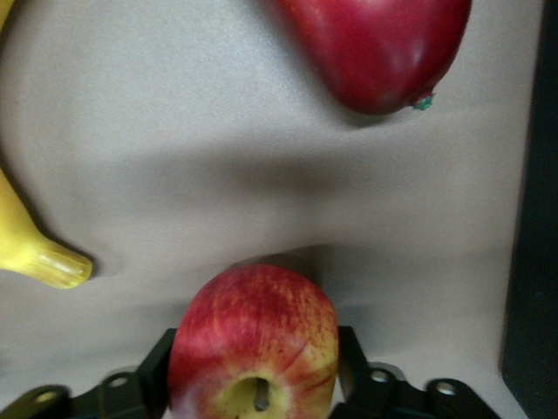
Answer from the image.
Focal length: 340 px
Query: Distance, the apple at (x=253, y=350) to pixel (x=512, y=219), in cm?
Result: ~14.2 cm
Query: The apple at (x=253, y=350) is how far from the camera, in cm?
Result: Around 11.5 cm.
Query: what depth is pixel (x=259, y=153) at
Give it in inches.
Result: I'd say 6.1 in.
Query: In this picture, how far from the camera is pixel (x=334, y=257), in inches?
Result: Approximately 6.7 in.
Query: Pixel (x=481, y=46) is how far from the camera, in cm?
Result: I'd say 14.3 cm.
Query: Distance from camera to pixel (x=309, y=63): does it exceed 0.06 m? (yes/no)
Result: yes
